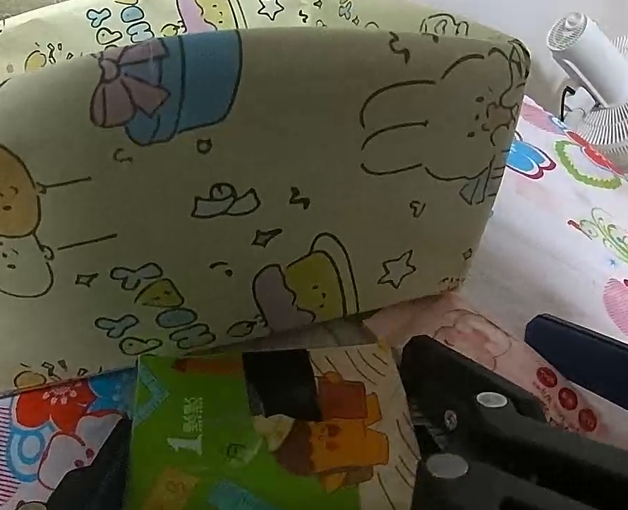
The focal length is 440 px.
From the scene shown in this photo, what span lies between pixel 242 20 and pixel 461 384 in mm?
194

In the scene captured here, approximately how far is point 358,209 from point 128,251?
0.192ft

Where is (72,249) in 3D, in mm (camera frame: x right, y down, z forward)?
(-53, -3, 86)

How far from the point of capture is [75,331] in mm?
103

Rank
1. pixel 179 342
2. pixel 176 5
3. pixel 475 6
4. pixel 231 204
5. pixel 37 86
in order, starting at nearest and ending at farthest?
pixel 37 86 < pixel 231 204 < pixel 179 342 < pixel 176 5 < pixel 475 6

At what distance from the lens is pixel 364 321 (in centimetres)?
14.9

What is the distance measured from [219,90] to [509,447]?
85 mm

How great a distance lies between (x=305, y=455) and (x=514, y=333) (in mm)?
104

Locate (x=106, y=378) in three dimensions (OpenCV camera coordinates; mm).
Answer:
(-68, 40, 127)

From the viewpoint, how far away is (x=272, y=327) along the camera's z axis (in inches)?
5.20

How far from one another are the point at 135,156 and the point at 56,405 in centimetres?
9.3

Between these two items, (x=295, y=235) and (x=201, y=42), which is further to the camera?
(x=295, y=235)

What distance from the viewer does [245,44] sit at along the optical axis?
73 millimetres

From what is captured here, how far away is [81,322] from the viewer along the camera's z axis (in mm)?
102

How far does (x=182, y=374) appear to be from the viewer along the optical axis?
10.5 cm

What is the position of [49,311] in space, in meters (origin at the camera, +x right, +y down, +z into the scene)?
(-0.067, 0.013, 0.095)

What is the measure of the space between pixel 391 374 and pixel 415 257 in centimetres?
4.0

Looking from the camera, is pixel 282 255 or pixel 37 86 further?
pixel 282 255

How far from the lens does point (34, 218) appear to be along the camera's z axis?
76mm

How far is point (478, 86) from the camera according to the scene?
9.8 centimetres

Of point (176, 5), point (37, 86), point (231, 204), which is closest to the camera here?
point (37, 86)

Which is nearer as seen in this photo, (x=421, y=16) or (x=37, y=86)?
(x=37, y=86)

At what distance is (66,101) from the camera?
64 mm
